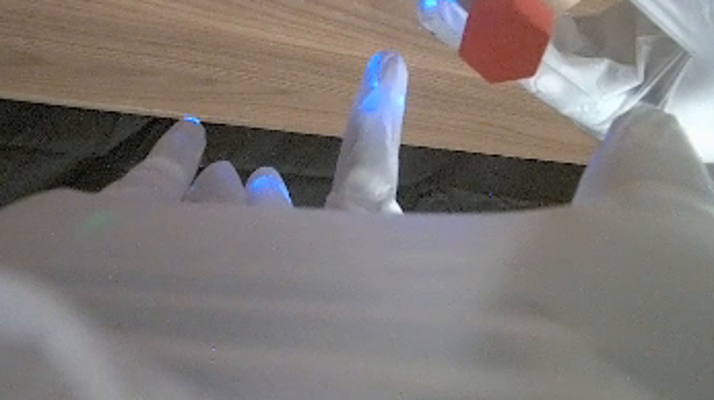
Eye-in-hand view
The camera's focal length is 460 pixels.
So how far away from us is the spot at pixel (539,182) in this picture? ~72.3 cm
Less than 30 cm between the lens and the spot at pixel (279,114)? no
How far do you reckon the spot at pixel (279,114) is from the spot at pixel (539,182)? ~42.1 cm
